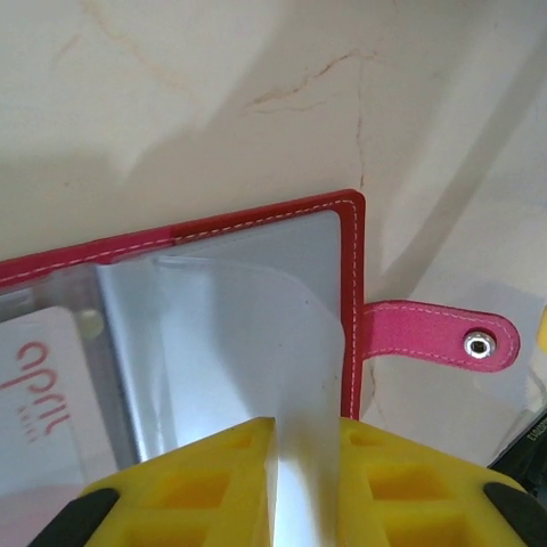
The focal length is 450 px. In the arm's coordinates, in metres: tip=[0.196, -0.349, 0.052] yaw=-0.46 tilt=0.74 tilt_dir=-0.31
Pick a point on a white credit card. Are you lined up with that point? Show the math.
White credit card: pixel (15, 421)
Going straight down, the gripper lands at: (228, 385)
Offset right in the picture: about -0.046 m
Offset up in the picture: about 0.013 m, ignoring height (the point only appears below the landing spot because of the viewpoint)
Picture right, in the arm's axes = (cos(yaw), sin(yaw)) = (cos(-0.46), sin(-0.46)) = (0.896, -0.444)
Picture up, in the arm's axes = (-sin(yaw), cos(yaw)) = (0.444, 0.896)
Move = offset right * picture right + offset up * picture up = -0.046 * (0.896, -0.444) + 0.013 * (0.444, 0.896) = (-0.035, 0.032) m
New position = tip + move = (0.196, -0.349) + (-0.035, 0.032) = (0.161, -0.317) m
Distance to move = sqrt((-0.035)^2 + 0.032^2) = 0.047 m
Lined up (within 0.02 m)? 0.047 >= 0.02, so no
